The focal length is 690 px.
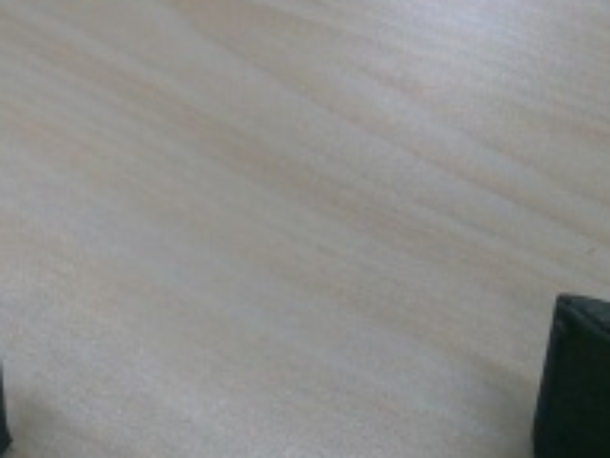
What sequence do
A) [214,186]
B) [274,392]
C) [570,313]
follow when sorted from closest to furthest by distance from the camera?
[570,313] → [274,392] → [214,186]

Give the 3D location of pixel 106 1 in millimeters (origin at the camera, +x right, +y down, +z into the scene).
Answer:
(-45, -51, 153)

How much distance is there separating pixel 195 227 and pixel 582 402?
0.225 feet

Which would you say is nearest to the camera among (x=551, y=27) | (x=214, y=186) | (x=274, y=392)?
(x=274, y=392)

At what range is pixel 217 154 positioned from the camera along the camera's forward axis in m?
0.134

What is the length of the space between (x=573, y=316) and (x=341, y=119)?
2.71 inches

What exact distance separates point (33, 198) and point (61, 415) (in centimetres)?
4.2

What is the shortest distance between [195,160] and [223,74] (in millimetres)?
23

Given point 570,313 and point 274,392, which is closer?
point 570,313

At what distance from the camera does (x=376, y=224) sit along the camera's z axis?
130 mm

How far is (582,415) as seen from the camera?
0.084m

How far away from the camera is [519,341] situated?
12.0cm

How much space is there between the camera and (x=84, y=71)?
0.141 m

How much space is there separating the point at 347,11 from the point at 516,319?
0.257ft

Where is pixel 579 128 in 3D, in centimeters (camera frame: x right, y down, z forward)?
(5.4, -2.0, 14.8)

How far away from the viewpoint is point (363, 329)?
0.385 ft

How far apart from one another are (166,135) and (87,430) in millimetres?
60

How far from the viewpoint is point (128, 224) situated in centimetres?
12.3

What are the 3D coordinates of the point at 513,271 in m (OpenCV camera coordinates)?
(0.036, 0.008, 0.128)

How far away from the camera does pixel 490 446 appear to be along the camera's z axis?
109 mm

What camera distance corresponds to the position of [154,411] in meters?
0.104

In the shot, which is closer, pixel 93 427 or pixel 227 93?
pixel 93 427

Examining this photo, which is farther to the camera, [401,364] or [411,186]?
[411,186]
